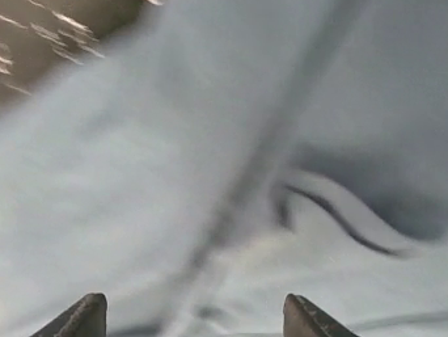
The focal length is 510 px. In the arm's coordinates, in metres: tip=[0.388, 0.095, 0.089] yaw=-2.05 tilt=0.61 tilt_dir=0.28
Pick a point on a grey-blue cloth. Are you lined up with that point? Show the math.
Grey-blue cloth: at (422, 63)
Going straight down, the gripper lands at: (276, 213)
Offset right in the image ≈ 0.047 m
Offset up in the image ≈ 0.062 m
Image right, in the arm's axes = (cos(yaw), sin(yaw)) = (cos(-2.05), sin(-2.05)) = (-0.461, -0.887)
Image up, in the arm's axes = (-sin(yaw), cos(yaw)) = (0.887, -0.461)
Move = offset right * image right + offset up * image up = 0.047 * (-0.461, -0.887) + 0.062 * (0.887, -0.461) = (0.033, -0.070) m
Goal = tip + move = (0.388, 0.095) + (0.033, -0.070) = (0.421, 0.025) m
Length of the move = sqrt(0.033^2 + (-0.070)^2) = 0.077 m
Lined up (within 0.02 m)? 0.077 >= 0.02, so no
